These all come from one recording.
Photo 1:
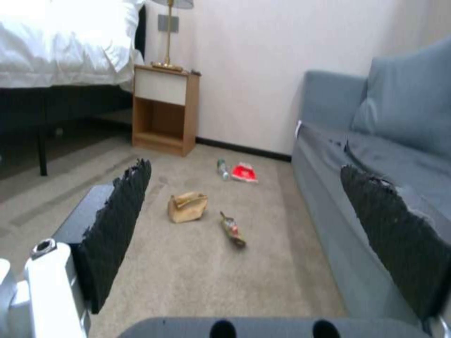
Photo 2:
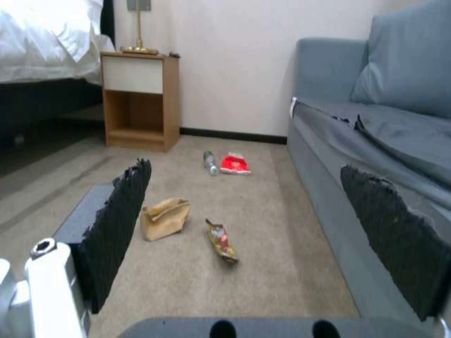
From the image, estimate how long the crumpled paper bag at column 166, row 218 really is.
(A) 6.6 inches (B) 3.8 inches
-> A
